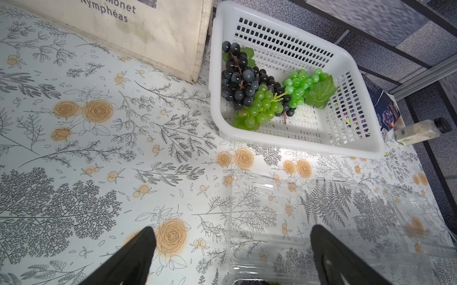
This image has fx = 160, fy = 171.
[request] Spatially speaking, is the gripper on the right-hand side of the green leaf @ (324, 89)?
(a) No
(b) Yes
[reply] a
[request] Looking at the picture, are the fingertips to the right or to the left of the white perforated plastic basket @ (338, 130)?
(a) right
(b) left
[reply] b
